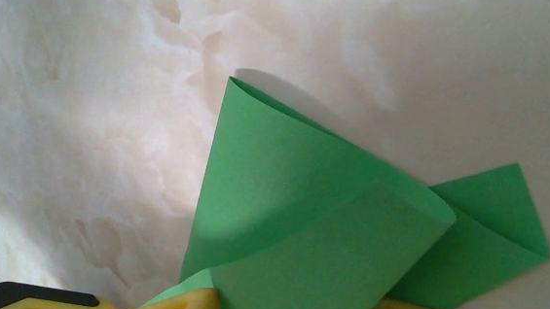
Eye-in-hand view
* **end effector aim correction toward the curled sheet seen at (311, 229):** Right: 0.1 inches, then up: 1.0 inches.
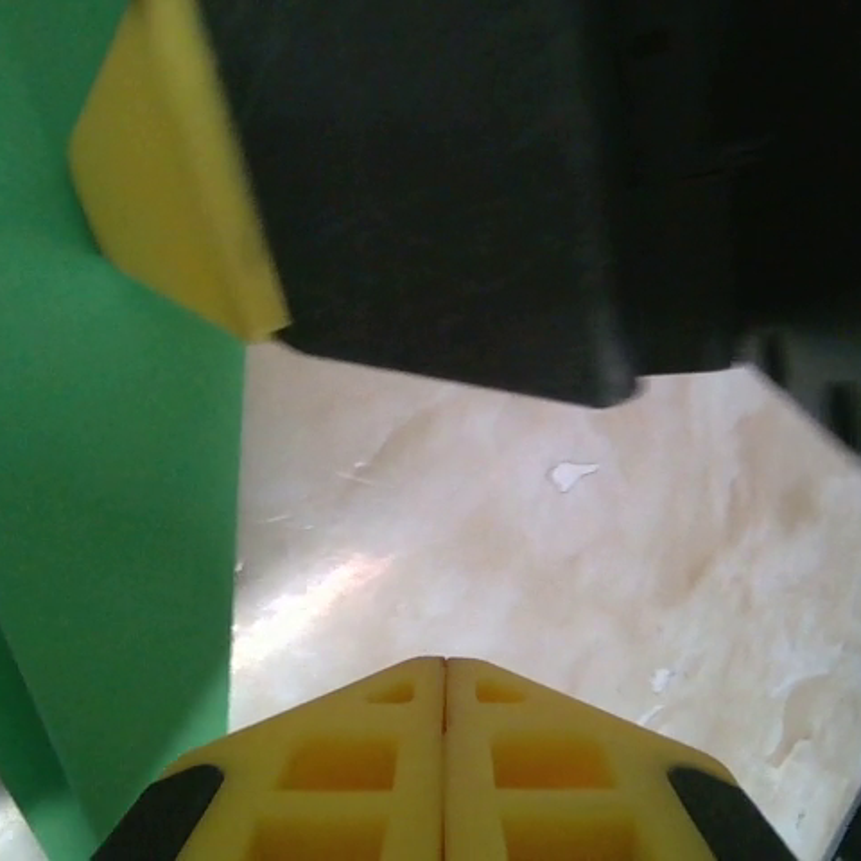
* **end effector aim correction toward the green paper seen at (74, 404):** Left: 1.9 inches, then up: 1.4 inches.
